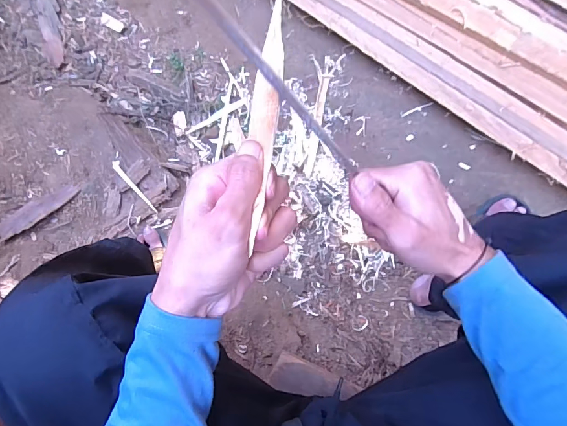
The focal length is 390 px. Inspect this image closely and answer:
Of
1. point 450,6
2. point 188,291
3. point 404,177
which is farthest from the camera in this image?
point 450,6

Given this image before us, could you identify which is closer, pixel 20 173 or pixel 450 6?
pixel 450 6

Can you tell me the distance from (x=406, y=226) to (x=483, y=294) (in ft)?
0.282

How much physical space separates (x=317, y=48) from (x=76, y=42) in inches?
24.03

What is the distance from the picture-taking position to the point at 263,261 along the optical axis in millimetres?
264

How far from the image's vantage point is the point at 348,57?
2.799ft

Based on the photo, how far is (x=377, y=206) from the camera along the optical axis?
0.305 metres

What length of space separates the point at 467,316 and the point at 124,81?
2.961 ft

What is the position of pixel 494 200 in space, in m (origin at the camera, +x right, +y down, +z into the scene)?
(0.384, -0.018, 0.798)

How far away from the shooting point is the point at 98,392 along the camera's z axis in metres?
0.260

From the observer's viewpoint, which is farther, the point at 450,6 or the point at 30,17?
the point at 30,17

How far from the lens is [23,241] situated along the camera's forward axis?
746 mm

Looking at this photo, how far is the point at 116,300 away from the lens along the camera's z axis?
28.7 cm

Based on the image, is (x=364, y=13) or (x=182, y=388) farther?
(x=364, y=13)

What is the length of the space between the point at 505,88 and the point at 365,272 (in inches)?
15.51

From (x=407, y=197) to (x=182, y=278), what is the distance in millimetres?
192

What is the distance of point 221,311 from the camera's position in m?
0.262

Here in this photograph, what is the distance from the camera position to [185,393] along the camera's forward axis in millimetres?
256

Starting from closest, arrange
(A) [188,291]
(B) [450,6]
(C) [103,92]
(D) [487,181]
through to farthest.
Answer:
(A) [188,291]
(B) [450,6]
(D) [487,181]
(C) [103,92]

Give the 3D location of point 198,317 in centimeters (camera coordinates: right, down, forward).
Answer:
(-5.8, 7.1, 25.0)

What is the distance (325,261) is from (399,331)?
0.674 ft

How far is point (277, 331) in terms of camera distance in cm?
73.7

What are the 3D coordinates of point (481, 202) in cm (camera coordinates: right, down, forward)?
(36.6, -1.5, 80.3)
